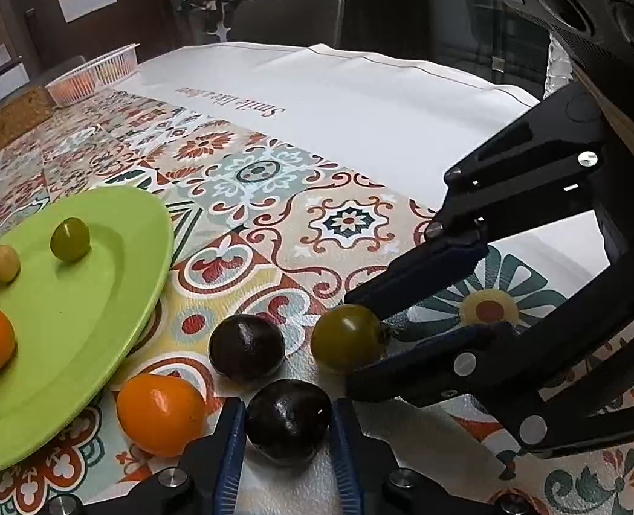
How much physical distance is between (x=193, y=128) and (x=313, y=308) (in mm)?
280

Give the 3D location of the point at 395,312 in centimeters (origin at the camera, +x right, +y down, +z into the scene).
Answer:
(3.1, 2.1, 14.3)

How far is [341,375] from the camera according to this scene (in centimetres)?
12.5

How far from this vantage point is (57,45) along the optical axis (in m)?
1.530

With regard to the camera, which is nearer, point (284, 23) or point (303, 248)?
point (303, 248)

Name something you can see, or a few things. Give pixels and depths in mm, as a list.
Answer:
- dark plum (287, 428): 103 mm
- green plum (347, 337): 124 mm
- patterned tablecloth (334, 218): 213 mm

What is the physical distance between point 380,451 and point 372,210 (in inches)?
5.89

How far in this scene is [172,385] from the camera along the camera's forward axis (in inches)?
4.58

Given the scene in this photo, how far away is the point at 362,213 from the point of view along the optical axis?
213mm

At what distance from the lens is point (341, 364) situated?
0.123 metres

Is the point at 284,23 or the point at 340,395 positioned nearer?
the point at 340,395

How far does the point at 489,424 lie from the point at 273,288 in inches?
4.50

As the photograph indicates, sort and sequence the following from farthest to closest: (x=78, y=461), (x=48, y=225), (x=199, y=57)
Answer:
(x=199, y=57) → (x=48, y=225) → (x=78, y=461)

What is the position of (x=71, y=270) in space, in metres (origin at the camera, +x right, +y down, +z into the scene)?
(-0.158, 0.003, 0.203)

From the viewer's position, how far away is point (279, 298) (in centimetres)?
17.2

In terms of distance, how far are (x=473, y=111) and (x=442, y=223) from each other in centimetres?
26.7

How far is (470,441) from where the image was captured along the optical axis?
0.113 m

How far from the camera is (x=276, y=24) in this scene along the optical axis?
0.693m
